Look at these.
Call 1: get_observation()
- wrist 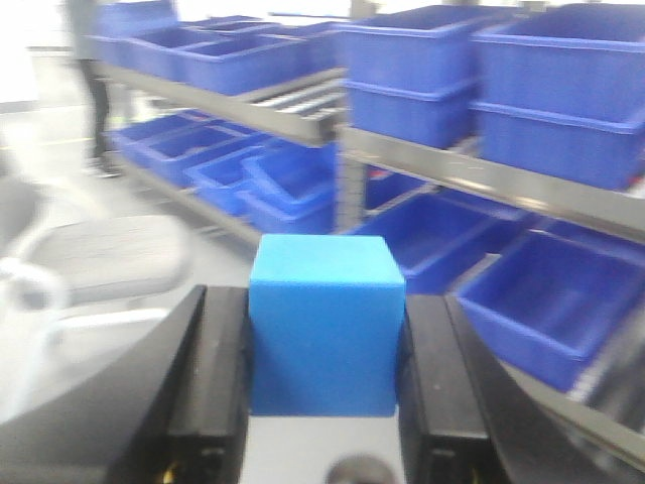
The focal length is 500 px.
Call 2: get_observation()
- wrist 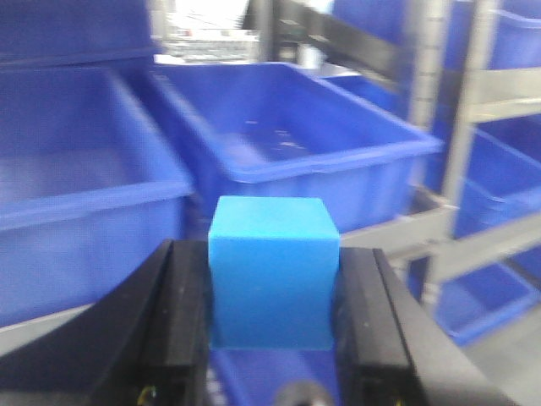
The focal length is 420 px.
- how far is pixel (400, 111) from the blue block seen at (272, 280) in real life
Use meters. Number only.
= 0.750
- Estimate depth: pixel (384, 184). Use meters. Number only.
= 0.684
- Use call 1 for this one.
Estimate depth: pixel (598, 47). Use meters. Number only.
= 0.900
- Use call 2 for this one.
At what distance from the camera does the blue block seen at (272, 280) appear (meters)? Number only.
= 0.108
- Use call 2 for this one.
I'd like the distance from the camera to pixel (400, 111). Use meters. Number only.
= 0.794
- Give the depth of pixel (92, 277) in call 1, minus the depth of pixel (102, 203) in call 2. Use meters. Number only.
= 1.035
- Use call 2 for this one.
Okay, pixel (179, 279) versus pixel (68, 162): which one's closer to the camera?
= pixel (179, 279)
